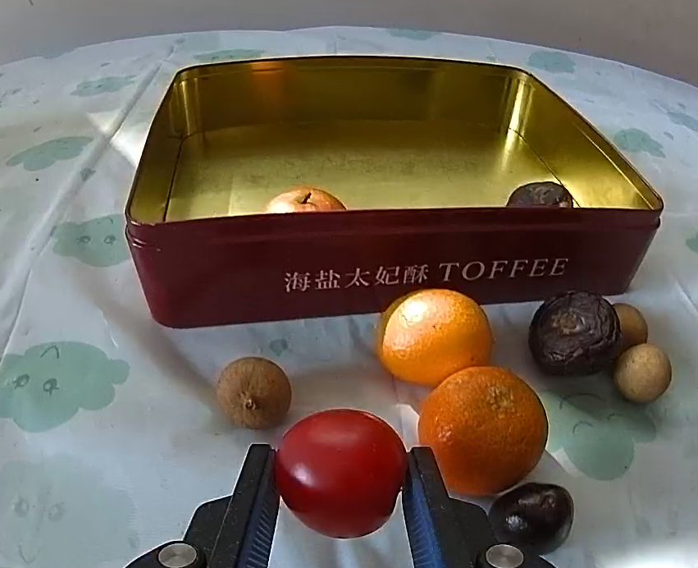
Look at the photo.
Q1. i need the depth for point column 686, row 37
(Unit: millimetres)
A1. About 612 mm

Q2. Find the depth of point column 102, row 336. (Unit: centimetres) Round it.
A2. About 19 cm

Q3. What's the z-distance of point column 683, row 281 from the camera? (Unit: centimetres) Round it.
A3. About 24 cm

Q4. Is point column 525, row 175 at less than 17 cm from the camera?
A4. No

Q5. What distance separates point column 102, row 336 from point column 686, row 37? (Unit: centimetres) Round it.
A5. About 88 cm

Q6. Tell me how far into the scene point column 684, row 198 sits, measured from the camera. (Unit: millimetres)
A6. About 315 mm

